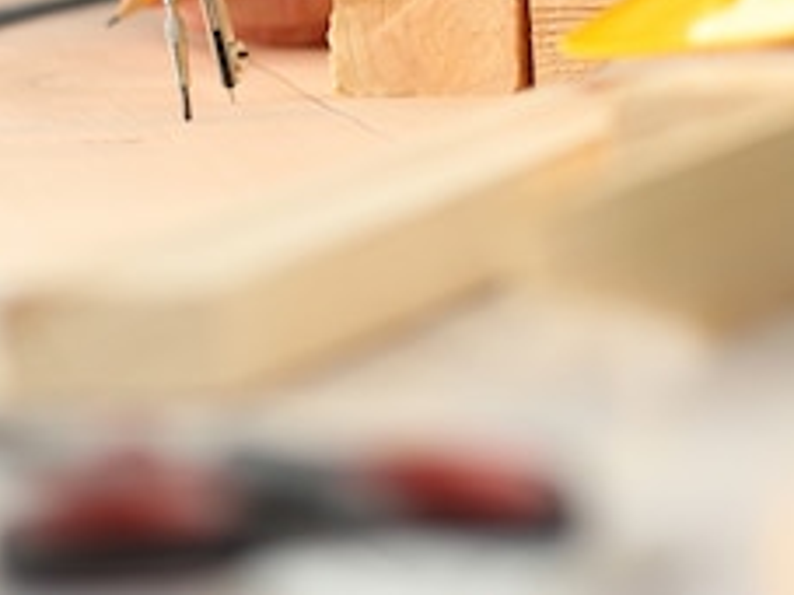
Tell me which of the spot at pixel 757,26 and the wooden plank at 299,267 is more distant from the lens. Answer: the spot at pixel 757,26
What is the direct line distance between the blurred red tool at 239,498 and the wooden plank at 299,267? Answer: ~3.1 inches
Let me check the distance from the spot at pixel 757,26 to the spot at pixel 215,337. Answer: ~10.2 inches
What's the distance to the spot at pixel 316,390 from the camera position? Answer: ~36.7 inches
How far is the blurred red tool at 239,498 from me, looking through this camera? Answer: ~34.0 inches
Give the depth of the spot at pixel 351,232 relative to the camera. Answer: ~37.4 inches
